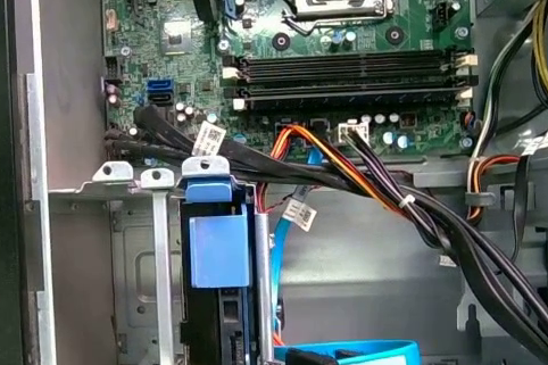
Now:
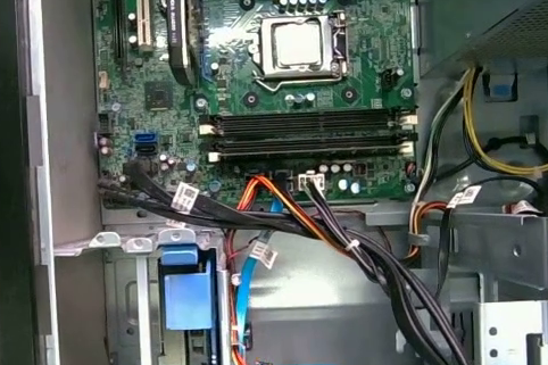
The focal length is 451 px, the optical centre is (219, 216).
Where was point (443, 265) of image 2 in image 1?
[520, 222]
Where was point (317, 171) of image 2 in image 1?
[359, 121]
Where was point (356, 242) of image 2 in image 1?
[411, 198]
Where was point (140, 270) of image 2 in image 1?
[158, 213]
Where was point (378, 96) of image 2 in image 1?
[428, 36]
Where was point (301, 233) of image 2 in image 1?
[346, 188]
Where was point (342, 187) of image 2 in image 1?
[388, 141]
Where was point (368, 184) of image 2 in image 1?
[417, 139]
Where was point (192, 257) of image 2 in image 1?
[226, 192]
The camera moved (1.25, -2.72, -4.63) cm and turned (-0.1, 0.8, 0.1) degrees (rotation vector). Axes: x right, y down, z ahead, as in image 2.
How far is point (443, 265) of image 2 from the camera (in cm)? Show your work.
Same point in image 1: (520, 222)
Lens distortion: small
Corrected for the turn = (520, 222) rotated by (0.1, -0.8, -0.1) degrees = (511, 221)
Disparity in x = 511 - 443 = 68 px
Pixels from centre = 511 - 219 = 292 px
Depth = (focal length * move right - pixels from centre * move ahead) / disparity = (451 * 1.25 - 292 * (-4.63)) / 68 = (563.75 - (-1351.96)) / 68 = 1915.71 / 68 = 28.2 cm
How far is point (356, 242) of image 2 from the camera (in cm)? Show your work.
Same point in image 1: (411, 198)
Lens distortion: small
Corrected for the turn = (411, 198) rotated by (0.1, -0.8, -0.1) degrees = (404, 197)
Disparity in x = 404 - 356 = 48 px
Pixels from centre = 404 - 219 = 185 px
Depth = (focal length * move right - pixels from centre * move ahead) / disparity = (451 * 1.25 - 185 * (-4.63)) / 48 = (563.75 - (-856.55)) / 48 = 1420.3 / 48 = 29.6 cm
